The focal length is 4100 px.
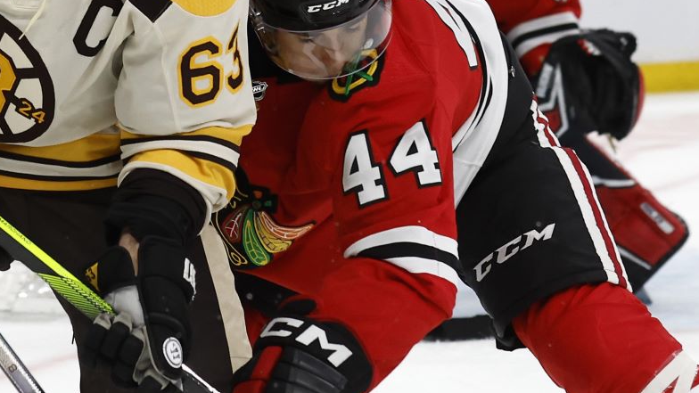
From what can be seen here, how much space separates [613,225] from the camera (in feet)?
26.9

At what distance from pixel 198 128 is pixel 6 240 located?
23 cm

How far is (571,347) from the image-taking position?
4784 millimetres

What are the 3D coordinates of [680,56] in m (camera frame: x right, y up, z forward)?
(1.31, 0.55, 16.27)

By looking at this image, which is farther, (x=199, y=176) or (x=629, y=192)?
(x=629, y=192)

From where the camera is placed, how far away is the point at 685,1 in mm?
16211

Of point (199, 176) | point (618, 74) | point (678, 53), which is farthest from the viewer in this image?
point (678, 53)

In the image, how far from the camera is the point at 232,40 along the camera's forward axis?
4317mm

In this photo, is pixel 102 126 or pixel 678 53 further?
pixel 678 53

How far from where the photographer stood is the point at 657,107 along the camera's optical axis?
15.4 meters

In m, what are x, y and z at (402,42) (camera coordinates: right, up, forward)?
(0.06, 0.17, 4.65)

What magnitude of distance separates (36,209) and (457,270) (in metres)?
0.48

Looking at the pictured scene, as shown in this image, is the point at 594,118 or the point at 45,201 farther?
the point at 594,118

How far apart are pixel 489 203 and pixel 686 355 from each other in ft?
1.14

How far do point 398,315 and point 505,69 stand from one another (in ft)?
2.46

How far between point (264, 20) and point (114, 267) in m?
0.49

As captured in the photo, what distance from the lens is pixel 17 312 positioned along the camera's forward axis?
8.66m

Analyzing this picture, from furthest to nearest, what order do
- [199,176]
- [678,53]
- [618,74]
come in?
[678,53] → [618,74] → [199,176]

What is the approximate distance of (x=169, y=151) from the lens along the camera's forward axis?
4.26 metres

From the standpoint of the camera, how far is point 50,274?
4313 millimetres

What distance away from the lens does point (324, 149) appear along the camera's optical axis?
4.57 m

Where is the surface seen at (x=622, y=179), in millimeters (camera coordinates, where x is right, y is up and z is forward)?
(545, 34, 8222)

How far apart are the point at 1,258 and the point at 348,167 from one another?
428mm
